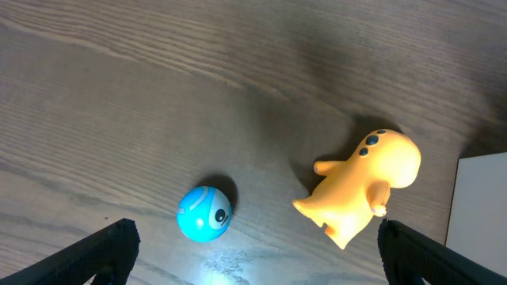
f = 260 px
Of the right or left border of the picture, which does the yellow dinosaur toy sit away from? Left.
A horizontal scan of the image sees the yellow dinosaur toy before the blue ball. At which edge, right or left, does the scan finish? Left.
